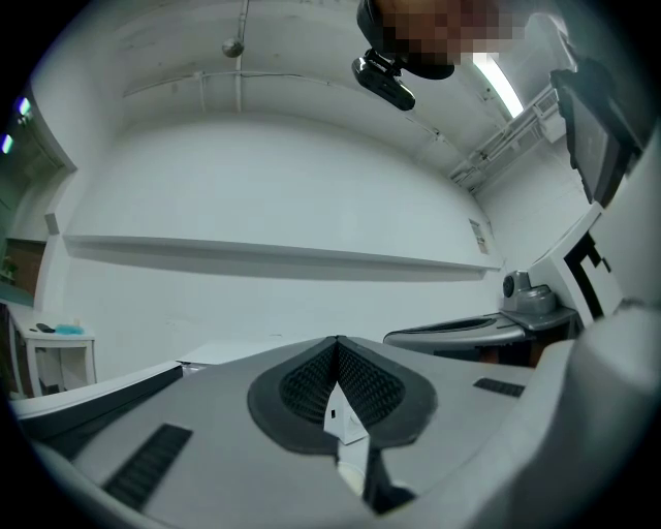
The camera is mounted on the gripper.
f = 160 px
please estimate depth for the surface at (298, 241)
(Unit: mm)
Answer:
About 872mm.
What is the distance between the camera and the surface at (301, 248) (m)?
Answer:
About 0.875m.
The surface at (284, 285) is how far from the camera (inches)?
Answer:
About 36.1in.
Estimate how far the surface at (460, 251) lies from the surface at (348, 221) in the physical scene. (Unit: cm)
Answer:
About 132.7cm.
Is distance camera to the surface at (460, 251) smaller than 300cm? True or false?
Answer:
True.
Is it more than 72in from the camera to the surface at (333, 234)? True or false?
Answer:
False.
